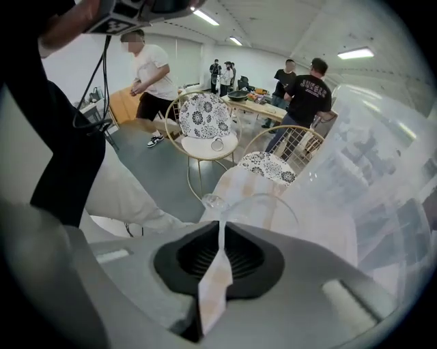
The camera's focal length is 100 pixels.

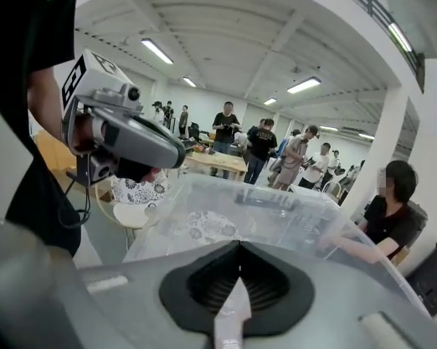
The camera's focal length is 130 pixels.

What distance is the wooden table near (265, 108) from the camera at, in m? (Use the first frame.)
That's 1.58 m.
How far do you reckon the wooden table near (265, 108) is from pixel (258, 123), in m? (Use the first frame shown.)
About 1.42 m.
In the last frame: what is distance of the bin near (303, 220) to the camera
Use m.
Maybe 0.31 m.
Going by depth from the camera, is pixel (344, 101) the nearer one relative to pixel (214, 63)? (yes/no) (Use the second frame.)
Yes.
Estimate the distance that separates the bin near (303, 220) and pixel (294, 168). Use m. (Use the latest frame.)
Approximately 2.11 m.
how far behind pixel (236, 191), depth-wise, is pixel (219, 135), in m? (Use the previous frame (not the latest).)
It's 0.47 m farther away.
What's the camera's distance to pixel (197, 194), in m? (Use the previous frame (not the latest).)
Around 0.97 m.
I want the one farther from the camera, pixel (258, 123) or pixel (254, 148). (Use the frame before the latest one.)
Pixel (258, 123) is more distant.
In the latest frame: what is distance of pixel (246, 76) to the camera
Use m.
It's 3.19 m away.
